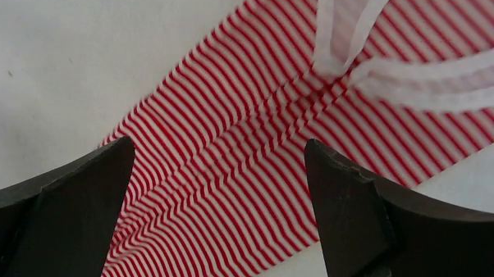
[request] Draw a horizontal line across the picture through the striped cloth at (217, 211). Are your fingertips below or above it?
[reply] above
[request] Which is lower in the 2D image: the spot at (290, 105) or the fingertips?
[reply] the fingertips
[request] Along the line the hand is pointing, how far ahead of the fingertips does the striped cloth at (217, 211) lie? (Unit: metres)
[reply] 0.035 m
